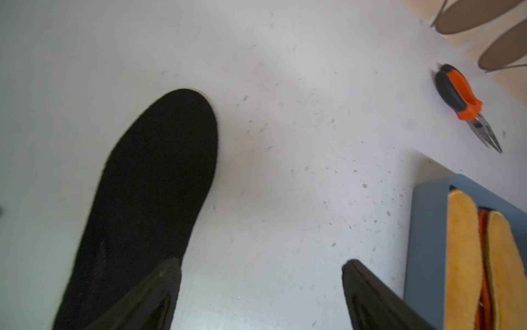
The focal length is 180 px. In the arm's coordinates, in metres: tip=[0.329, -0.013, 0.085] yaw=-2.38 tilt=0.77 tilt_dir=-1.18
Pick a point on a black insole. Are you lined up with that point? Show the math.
Black insole: pixel (158, 173)
Going straight down, the gripper lands at: (235, 245)
Offset right in the image: about -0.066 m
Offset up in the image: about 0.056 m
Image right, in the arm's axes = (cos(yaw), sin(yaw)) = (cos(-2.38), sin(-2.38)) = (-0.724, -0.690)
Image up, in the arm's axes = (-sin(yaw), cos(yaw)) = (0.690, -0.724)
Move = offset right * image right + offset up * image up = -0.066 * (-0.724, -0.690) + 0.056 * (0.690, -0.724) = (0.086, 0.005) m
New position = tip + move = (0.329, -0.013) + (0.086, 0.005) = (0.415, -0.008) m
Length of the move = sqrt(0.086^2 + 0.005^2) = 0.086 m
Lined up (within 0.02 m)? 0.086 >= 0.02, so no
